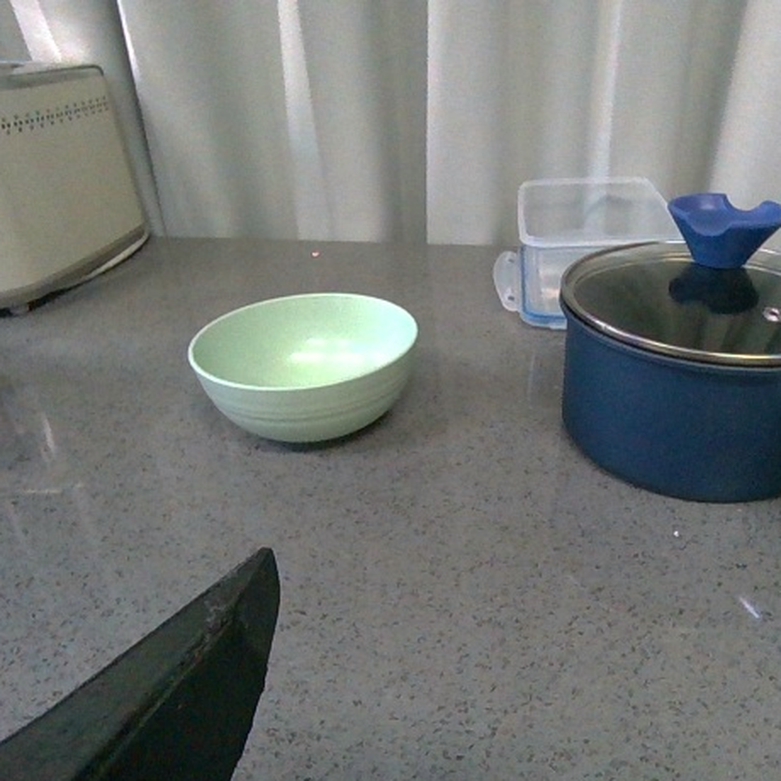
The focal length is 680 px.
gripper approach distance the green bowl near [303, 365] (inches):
13.7
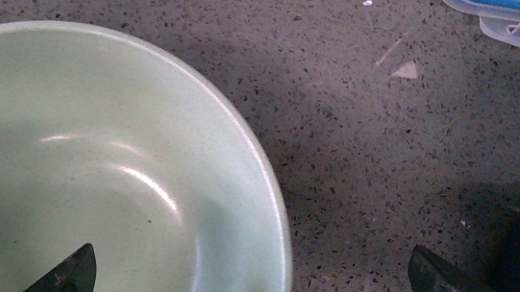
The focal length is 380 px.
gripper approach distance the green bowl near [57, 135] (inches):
2.1
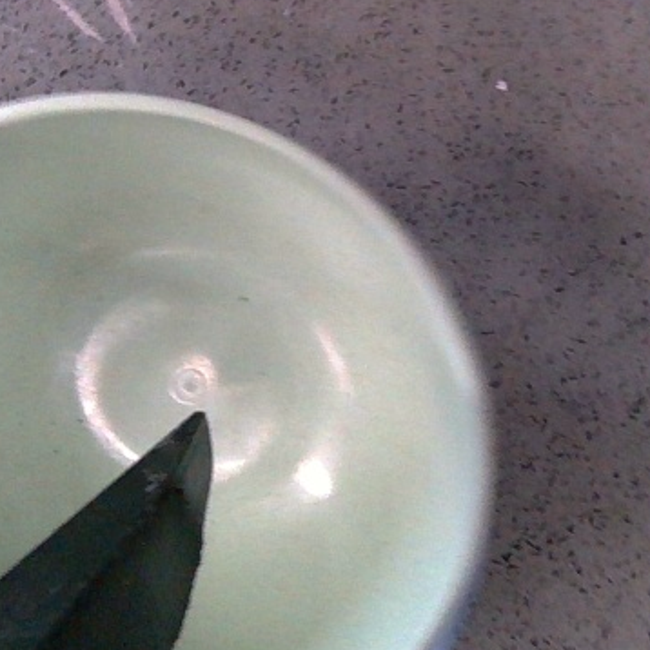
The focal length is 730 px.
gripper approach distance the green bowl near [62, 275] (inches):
2.7
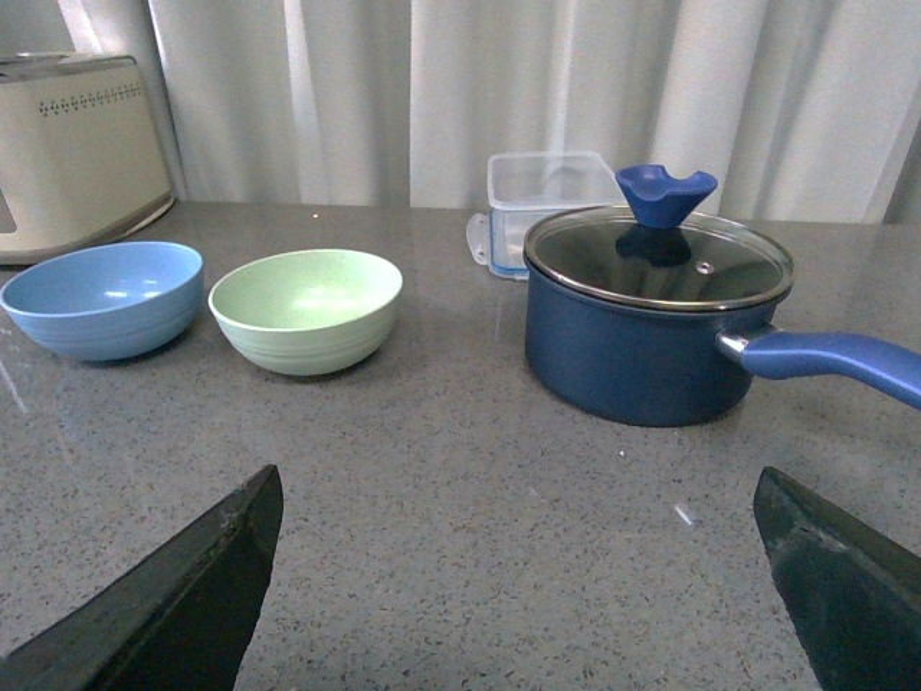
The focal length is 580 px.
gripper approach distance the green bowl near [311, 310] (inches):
13.8
